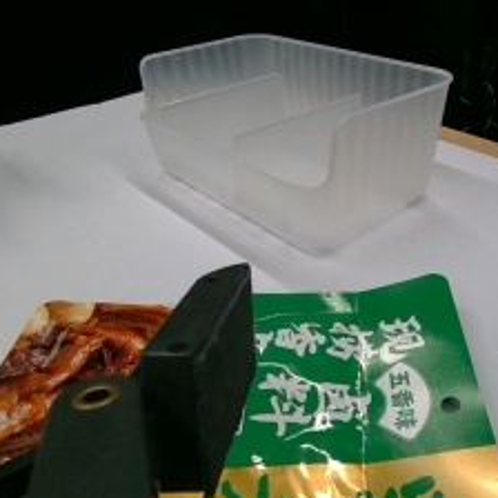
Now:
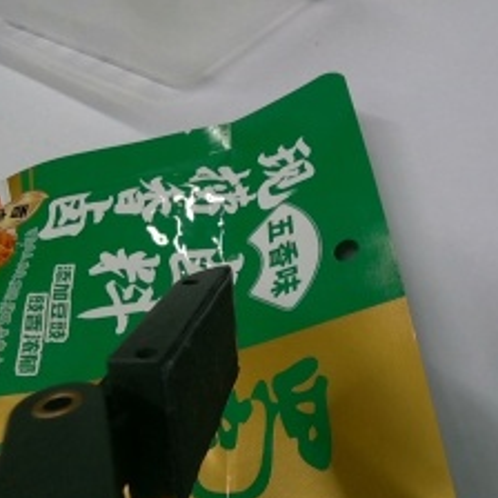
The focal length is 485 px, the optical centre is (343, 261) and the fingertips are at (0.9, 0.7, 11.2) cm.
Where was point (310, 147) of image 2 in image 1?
[420, 324]
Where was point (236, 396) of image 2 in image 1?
[372, 496]
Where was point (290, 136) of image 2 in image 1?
[404, 313]
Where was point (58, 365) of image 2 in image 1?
[235, 453]
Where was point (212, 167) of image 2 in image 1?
[344, 324]
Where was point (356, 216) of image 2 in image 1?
[457, 382]
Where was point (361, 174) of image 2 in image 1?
[460, 352]
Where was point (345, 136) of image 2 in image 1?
[447, 322]
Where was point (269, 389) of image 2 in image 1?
[398, 494]
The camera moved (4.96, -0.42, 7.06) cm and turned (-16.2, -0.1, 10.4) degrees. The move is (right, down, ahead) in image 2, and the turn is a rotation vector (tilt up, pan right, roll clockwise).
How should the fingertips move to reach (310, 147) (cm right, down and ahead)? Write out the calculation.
In image 1: (420, 324)
Lens distortion: small
Corrected for the turn = (420, 324) rotated by (16.2, 0.1, -10.4) degrees = (419, 171)
Shift in x = 419 - 310 = 109 px
Pixels from centre = 419 - 343 = 76 px
Depth = (focal length * move right - pixels from centre * move ahead) / shift = (485 * 4.96 - 76 * 7.06) / 109 = (2405.6 - 536.56) / 109 = 1869.04 / 109 = 17.1 cm
Right of the camera = (x - centre x) * depth / focal length = (310 - 343) * 17.1 / 485 = -1.2 cm
Down from the camera = (y - centre y) * depth / focal length = (147 - 261) * 17.1 / 485 = -4.0 cm
Offset = (right, down, depth) - fingertips = (-1.2, -4.0, 17.1) - (0.9, 0.7, 11.2) = (-2.1, -4.7, 5.9) cm
Would the fingertips close on that exact spot? no
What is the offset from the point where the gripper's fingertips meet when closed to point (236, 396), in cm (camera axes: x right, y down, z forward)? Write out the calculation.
In image 1: (372, 496)
Lens distortion: small
Corrected for the turn = (372, 496) rotated by (16.2, 0.1, -10.4) degrees = (397, 336)
Shift in x = 397 - 236 = 161 px
Pixels from centre = 397 - 343 = 54 px
Depth = (focal length * move right - pixels from centre * move ahead) / shift = (485 * 4.96 - 54 * 7.06) / 161 = (2405.6 - 381.24) / 161 = 2024.36 / 161 = 12.6 cm
Right of the camera = (x - centre x) * depth / focal length = (236 - 343) * 12.6 / 485 = -2.8 cm
Down from the camera = (y - centre y) * depth / focal length = (396 - 261) * 12.6 / 485 = 3.5 cm
Offset = (right, down, depth) - fingertips = (-2.8, 3.5, 12.6) - (0.9, 0.7, 11.2) = (-3.7, 2.8, 1.4) cm
Would the fingertips close on that exact spot? no
